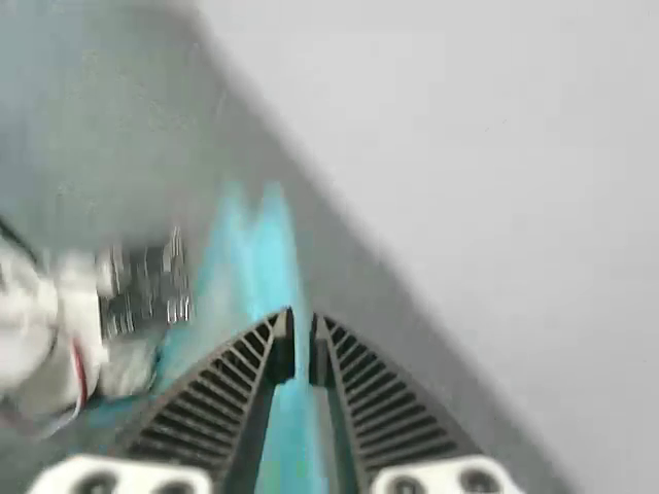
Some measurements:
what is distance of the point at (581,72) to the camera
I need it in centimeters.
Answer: I'd say 39.2 cm.
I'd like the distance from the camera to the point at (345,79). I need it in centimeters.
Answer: Depth: 54.9 cm.
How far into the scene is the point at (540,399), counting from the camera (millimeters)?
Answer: It's about 509 mm away.
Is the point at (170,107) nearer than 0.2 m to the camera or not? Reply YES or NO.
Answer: NO
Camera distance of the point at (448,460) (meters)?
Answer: About 0.079 m from the camera.
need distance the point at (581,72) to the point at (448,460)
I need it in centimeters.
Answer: About 40.7 cm, straight-line.
